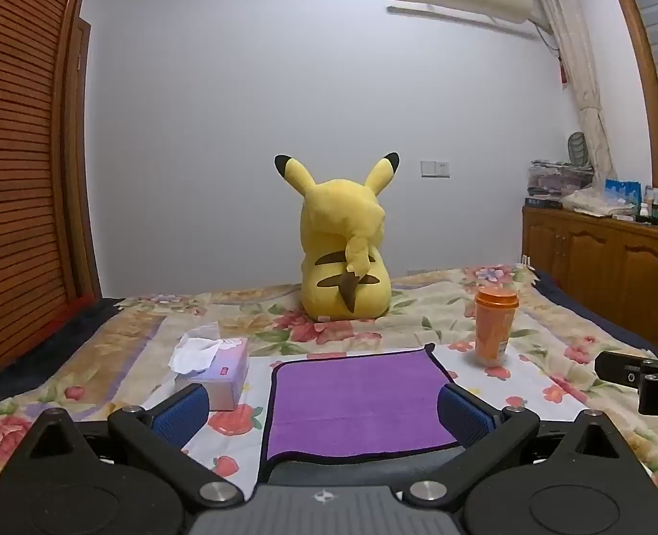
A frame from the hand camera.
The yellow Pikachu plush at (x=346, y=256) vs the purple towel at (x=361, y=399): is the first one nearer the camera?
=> No.
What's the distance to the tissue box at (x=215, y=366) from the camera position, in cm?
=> The camera is 50.3 centimeters from the tissue box at (x=215, y=366).
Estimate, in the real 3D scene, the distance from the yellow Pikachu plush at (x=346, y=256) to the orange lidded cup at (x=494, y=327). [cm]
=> Around 39.6 centimeters, point to point.
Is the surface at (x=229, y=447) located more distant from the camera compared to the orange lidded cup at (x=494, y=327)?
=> No.
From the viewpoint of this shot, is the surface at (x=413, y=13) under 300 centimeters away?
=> Yes.
